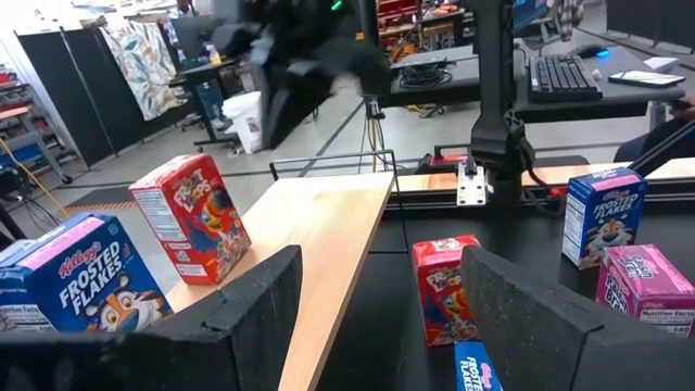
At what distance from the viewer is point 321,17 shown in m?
0.284

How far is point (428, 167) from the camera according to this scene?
72.91 inches

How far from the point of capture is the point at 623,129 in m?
2.695

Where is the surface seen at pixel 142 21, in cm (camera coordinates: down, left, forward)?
(-230.1, 269.4, 451.3)

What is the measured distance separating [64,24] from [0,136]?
1650 mm

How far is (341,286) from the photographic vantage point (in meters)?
0.322

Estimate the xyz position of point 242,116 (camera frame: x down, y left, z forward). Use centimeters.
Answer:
(-85.4, 112.6, 366.5)

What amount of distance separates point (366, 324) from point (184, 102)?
5514 millimetres

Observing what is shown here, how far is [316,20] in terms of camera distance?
282 mm

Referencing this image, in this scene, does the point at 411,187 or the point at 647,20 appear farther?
the point at 647,20

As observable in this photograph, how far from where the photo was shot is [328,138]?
12.192 feet

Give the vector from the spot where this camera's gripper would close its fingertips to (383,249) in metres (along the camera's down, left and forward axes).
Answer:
(0.066, -0.046, 0.482)

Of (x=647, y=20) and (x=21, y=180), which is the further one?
(x=647, y=20)

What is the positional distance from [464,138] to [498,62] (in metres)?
2.634

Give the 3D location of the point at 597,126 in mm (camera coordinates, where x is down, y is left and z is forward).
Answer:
(-584, -2003, 2821)

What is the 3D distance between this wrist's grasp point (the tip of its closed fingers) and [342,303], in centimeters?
20.8

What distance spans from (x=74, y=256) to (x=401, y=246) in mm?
450

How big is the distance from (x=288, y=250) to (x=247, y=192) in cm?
297.0

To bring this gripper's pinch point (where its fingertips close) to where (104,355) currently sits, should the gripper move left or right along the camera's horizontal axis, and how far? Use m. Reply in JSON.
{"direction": "left", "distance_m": 0.034}

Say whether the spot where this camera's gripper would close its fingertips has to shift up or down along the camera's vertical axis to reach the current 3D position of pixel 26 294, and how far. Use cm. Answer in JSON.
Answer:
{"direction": "down", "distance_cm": 3.8}

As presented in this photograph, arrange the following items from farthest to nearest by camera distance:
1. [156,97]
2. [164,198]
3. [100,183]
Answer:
[156,97] → [100,183] → [164,198]

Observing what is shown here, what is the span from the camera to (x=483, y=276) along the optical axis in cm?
9.0

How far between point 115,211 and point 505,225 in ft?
11.086

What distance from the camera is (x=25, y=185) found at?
3.344m

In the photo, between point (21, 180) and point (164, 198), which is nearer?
point (164, 198)

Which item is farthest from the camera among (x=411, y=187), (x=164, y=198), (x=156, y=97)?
(x=156, y=97)

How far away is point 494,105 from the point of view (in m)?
0.542
